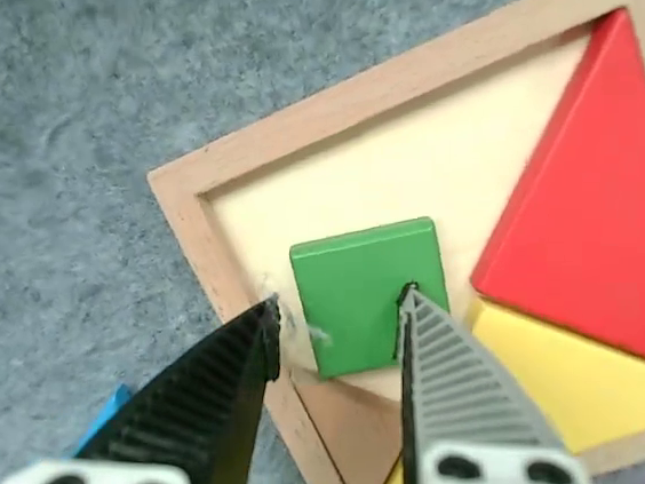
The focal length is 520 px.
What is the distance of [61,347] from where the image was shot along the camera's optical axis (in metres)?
0.14

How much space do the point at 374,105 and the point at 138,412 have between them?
0.257ft

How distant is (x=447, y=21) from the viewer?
4.67 inches

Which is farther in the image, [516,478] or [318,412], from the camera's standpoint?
[318,412]

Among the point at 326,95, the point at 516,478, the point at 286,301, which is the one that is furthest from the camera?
the point at 286,301

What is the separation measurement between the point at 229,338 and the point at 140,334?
0.150 feet

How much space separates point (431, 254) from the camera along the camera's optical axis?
4.82 inches

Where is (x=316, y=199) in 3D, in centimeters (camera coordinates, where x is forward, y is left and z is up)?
(12.8, 0.2, 1.1)

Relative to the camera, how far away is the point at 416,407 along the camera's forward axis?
0.284ft

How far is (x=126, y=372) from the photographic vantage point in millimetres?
146

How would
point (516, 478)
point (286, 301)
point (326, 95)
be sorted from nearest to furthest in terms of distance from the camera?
1. point (516, 478)
2. point (326, 95)
3. point (286, 301)

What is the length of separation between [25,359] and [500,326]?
13.0cm

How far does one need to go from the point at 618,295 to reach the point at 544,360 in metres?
0.02

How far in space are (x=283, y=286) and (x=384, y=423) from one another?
45 mm

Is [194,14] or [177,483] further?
[194,14]

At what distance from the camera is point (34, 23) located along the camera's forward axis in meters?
0.12

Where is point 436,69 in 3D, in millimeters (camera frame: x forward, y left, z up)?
(113, -25, 37)

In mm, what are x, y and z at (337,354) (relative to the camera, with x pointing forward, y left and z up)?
(131, -4, -28)

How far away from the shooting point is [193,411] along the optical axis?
0.09 metres

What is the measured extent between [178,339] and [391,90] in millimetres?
86

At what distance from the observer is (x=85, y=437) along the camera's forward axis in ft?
0.49

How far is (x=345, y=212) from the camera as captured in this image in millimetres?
129
